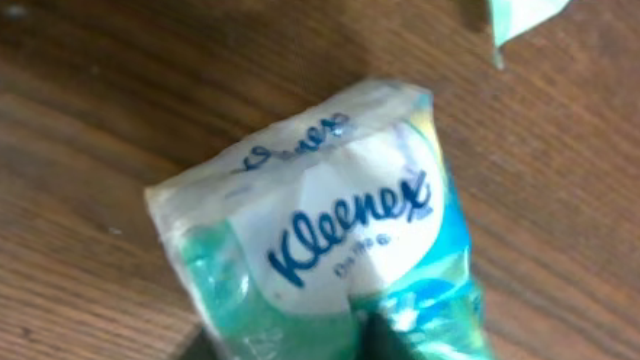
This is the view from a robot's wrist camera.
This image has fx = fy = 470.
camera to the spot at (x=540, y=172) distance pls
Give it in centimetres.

12.3 centimeters

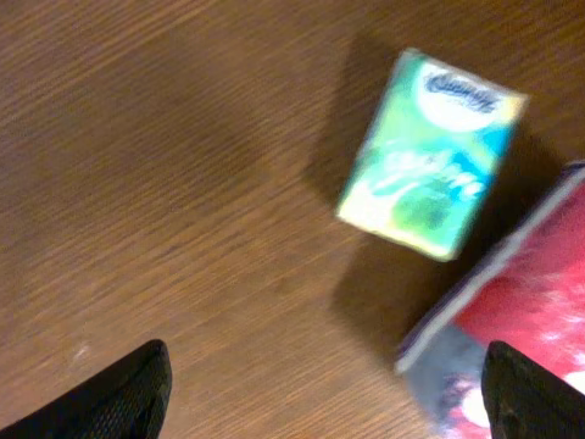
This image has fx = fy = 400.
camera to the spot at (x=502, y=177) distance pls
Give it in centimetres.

18.6 centimeters

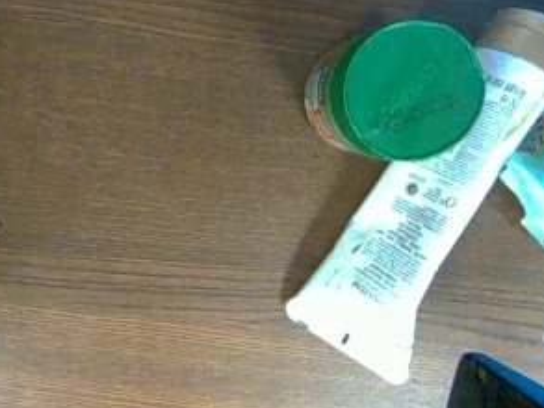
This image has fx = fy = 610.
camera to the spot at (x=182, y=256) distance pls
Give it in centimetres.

37.0 centimeters

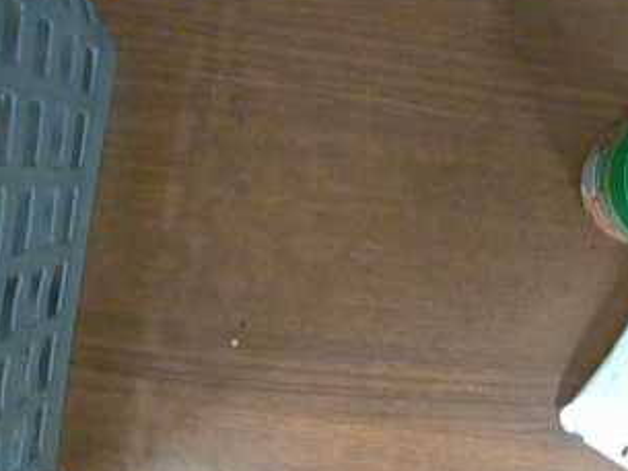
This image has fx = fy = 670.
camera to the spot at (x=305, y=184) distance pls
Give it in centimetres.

37.1 centimeters

